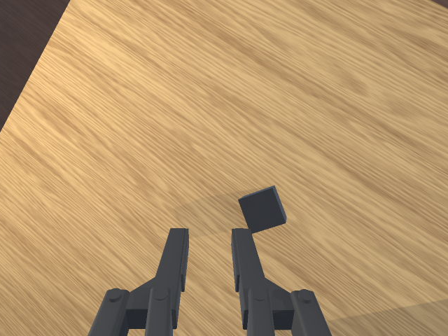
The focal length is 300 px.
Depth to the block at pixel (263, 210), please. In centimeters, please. Roughly 34.7 centimeters.
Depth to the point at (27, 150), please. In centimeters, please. Roughly 47.0 centimeters.
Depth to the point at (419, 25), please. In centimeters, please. Roughly 34.8 centimeters.
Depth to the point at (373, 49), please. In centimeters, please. Roughly 35.8 centimeters.
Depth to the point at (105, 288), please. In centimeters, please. Roughly 44.2 centimeters.
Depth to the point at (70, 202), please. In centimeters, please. Roughly 45.4 centimeters.
